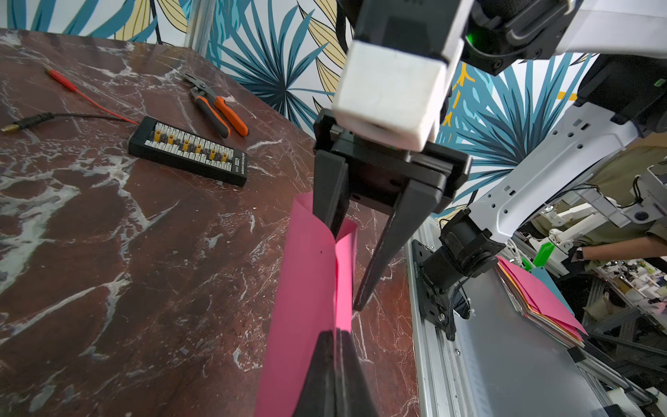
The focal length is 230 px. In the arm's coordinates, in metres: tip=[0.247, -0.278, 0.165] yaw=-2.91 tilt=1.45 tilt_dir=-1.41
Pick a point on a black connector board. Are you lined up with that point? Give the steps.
Black connector board: at (187, 150)
Spot straight below the gripper: below the picture
Offset right in the picture ≈ -0.160 m
Offset up in the picture ≈ 0.264 m
Picture right, in the arm's axes = (cos(yaw), sin(yaw)) = (cos(-2.91), sin(-2.91)) = (-0.973, -0.230)
Picture up, in the arm's axes = (-sin(yaw), cos(yaw)) = (0.230, -0.973)
Move = offset right * picture right + offset up * picture up = -0.160 * (-0.973, -0.230) + 0.264 * (0.230, -0.973) = (0.216, -0.220) m
Target = tip + move = (0.247, -0.278) + (0.216, -0.220) = (0.463, -0.498) m
Length of the move = sqrt(0.216^2 + (-0.220)^2) = 0.308 m
Lined up (within 0.02 m)? 0.308 >= 0.02, so no
